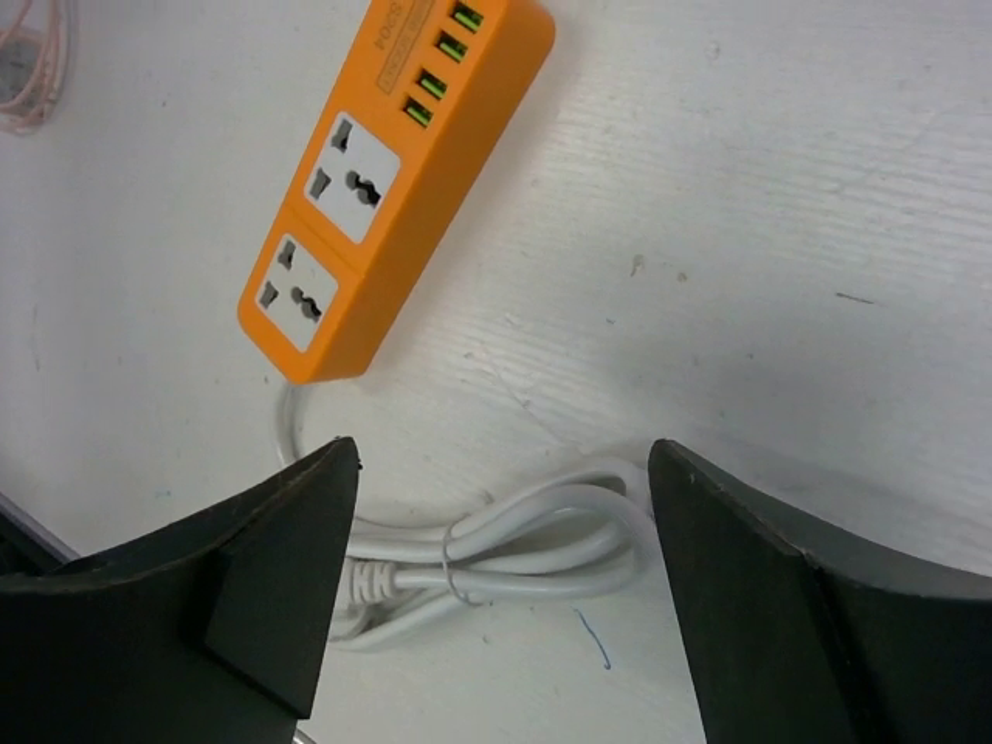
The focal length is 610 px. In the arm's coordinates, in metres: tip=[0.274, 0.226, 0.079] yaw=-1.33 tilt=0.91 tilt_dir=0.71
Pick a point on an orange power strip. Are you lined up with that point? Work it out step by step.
Orange power strip: at (436, 76)
Where the gripper would land if it went straight down: (604, 417)
Offset right in the picture ≈ -0.043 m
Offset up in the picture ≈ 0.108 m
Picture right, in the arm's axes = (cos(yaw), sin(yaw)) = (cos(-1.33), sin(-1.33)) = (0.238, -0.971)
Picture up, in the arm's axes = (-sin(yaw), cos(yaw)) = (0.971, 0.238)
Move = offset right * picture right + offset up * picture up = -0.043 * (0.238, -0.971) + 0.108 * (0.971, 0.238) = (0.095, 0.067) m
Goal = tip + move = (0.274, 0.226) + (0.095, 0.067) = (0.369, 0.293) m
Distance to move = sqrt(0.095^2 + 0.067^2) = 0.116 m
Lined up (within 0.02 m)? 0.116 >= 0.02, so no
